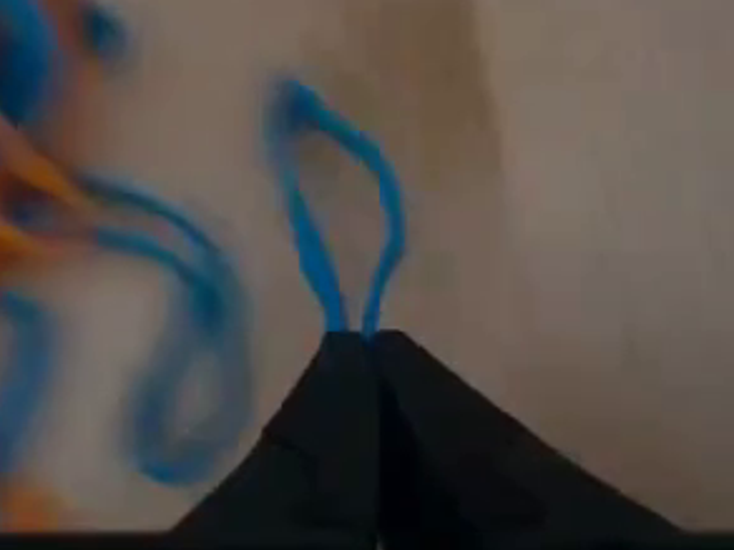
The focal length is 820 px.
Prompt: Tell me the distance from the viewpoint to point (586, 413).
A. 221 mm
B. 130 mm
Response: B.

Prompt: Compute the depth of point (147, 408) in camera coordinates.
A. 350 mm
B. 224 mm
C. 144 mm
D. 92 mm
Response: C.

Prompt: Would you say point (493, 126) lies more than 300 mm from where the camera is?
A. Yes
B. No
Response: B.

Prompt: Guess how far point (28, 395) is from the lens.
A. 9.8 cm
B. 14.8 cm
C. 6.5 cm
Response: B.

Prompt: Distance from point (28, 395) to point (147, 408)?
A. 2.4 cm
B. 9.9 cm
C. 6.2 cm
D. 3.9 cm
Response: A.

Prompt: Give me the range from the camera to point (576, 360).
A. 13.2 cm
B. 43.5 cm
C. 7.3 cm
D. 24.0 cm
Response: A.

